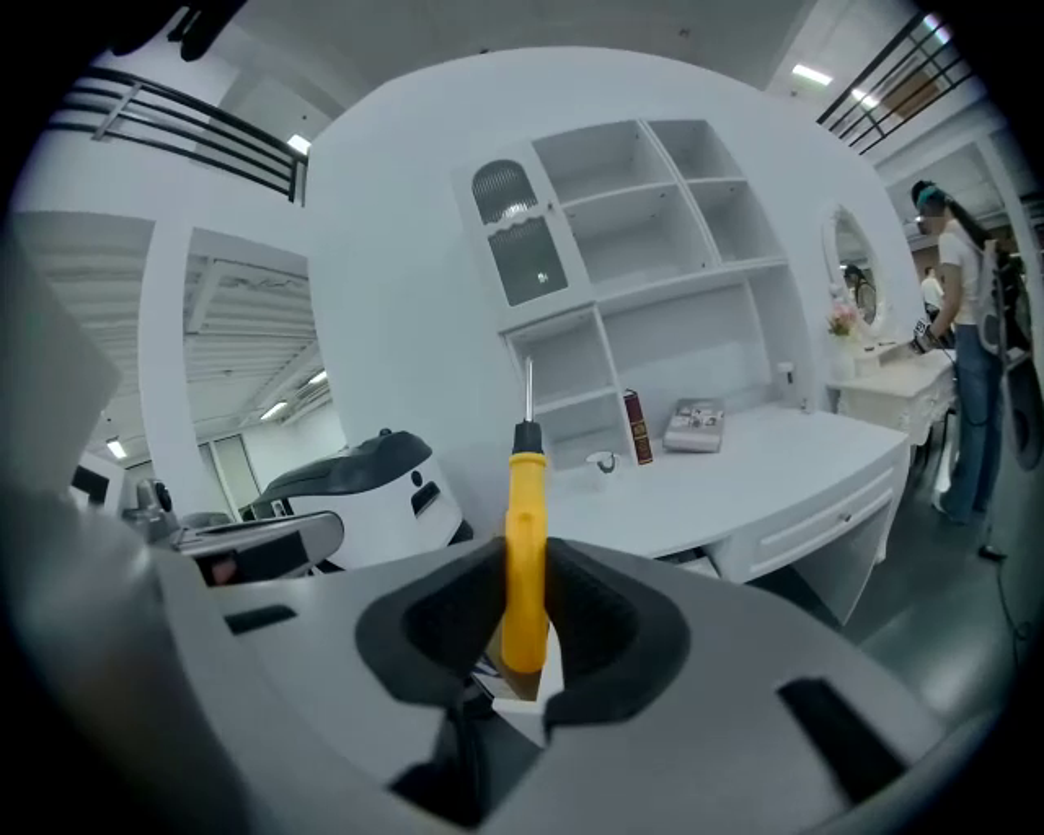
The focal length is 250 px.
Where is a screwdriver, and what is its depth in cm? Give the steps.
Pixel: (521, 556)
Edge pixels: (504, 530), (547, 530)
Size in the image = 547 - 504 = 43 px
Real size ~ 1.9 cm
Distance = focal length * real size / size in the image = 250 * 1.9 / 43 = 11.0 cm
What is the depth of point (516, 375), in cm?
73.7
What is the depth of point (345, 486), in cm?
54.4
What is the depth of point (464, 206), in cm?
65.5
